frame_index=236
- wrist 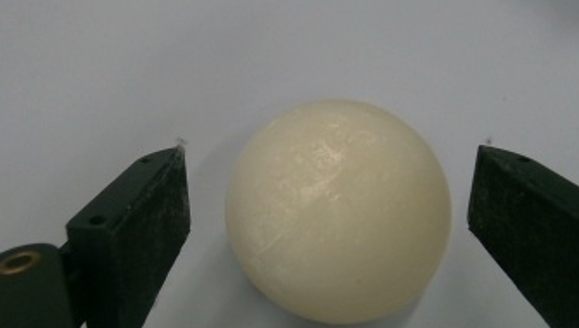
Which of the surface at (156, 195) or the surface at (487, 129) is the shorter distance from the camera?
the surface at (156, 195)
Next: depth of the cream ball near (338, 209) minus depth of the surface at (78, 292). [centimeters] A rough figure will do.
around 4 cm
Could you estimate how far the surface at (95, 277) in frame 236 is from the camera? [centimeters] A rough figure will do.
around 7 cm
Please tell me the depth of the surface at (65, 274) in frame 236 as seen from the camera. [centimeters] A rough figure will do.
around 6 cm
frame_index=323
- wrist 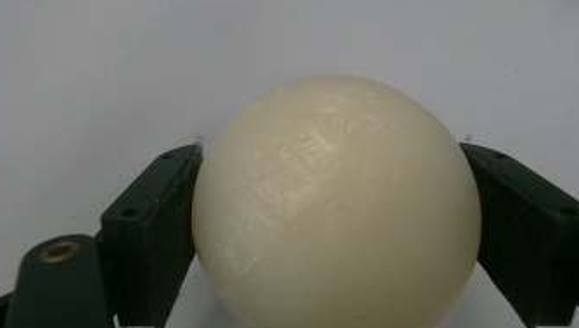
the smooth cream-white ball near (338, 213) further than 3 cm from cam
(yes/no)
yes
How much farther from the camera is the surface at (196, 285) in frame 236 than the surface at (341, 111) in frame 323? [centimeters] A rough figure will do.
5 cm
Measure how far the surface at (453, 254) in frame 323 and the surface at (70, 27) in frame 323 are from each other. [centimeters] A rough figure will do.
around 17 cm
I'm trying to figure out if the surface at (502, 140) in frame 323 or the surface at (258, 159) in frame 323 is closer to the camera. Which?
the surface at (258, 159) in frame 323
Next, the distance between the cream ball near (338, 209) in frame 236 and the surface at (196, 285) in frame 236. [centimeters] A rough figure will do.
around 6 cm
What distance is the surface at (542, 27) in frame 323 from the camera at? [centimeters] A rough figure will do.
around 16 cm
